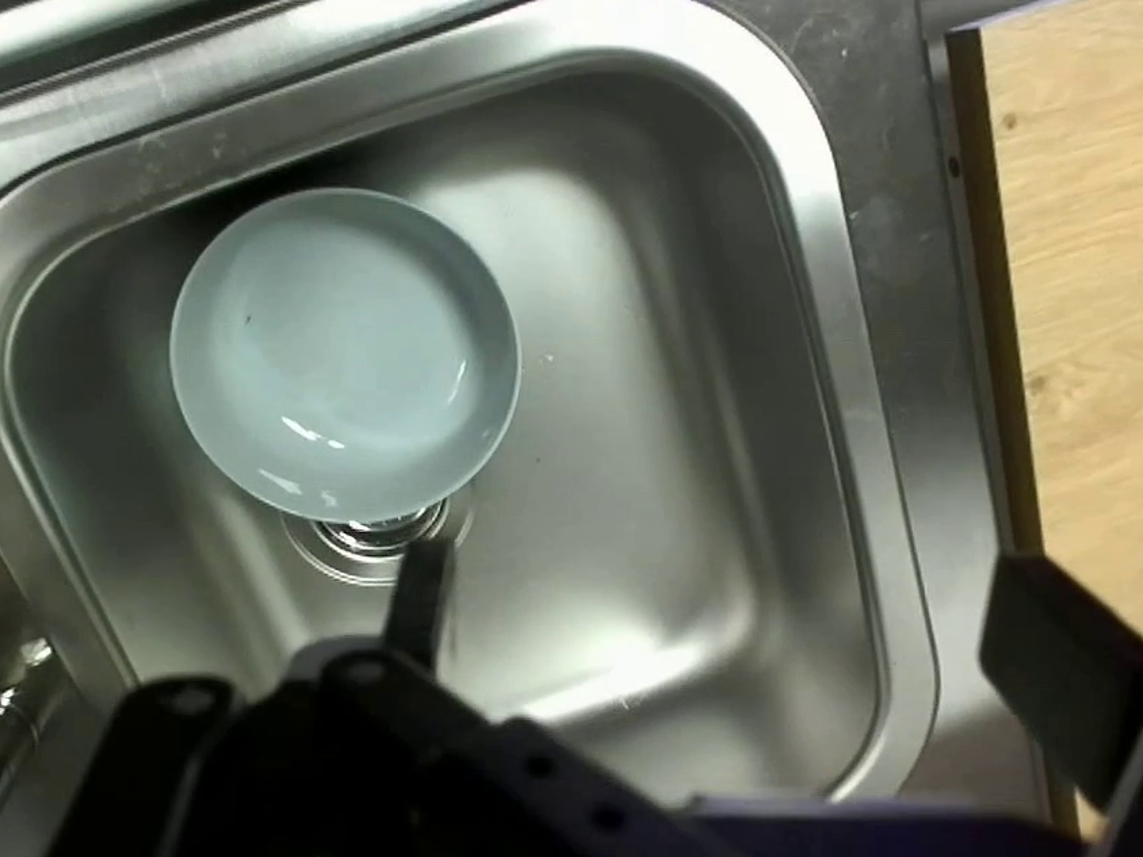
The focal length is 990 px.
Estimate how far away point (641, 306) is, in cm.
57.9
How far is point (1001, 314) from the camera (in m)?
0.500
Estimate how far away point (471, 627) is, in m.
0.628
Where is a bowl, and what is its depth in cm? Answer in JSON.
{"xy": [344, 354], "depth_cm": 55.9}
